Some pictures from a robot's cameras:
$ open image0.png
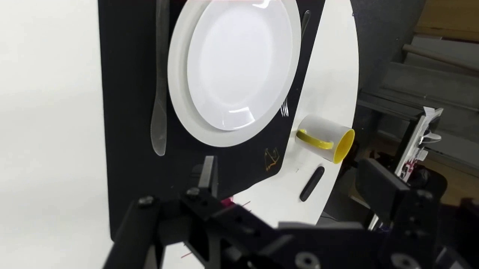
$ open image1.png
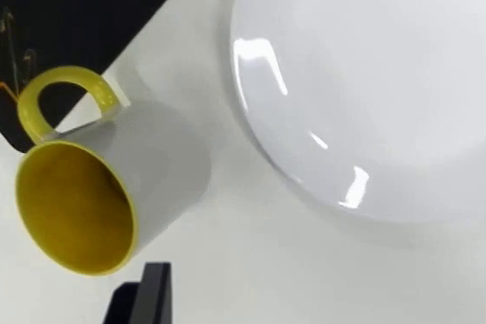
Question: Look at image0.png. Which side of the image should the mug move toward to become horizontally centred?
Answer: left

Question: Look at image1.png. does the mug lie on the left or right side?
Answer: left

